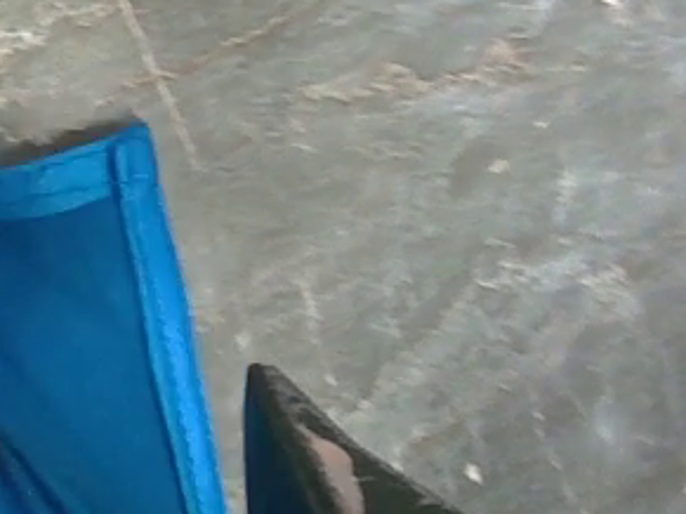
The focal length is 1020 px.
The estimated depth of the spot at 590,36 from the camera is 21.5 cm.
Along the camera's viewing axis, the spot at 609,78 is 22.3 cm out.
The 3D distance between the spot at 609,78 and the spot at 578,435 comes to 8.8 cm.
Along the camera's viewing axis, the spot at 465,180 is 21.1 cm out.
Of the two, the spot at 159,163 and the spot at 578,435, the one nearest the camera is the spot at 159,163.
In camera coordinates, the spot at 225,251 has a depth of 18.5 cm.
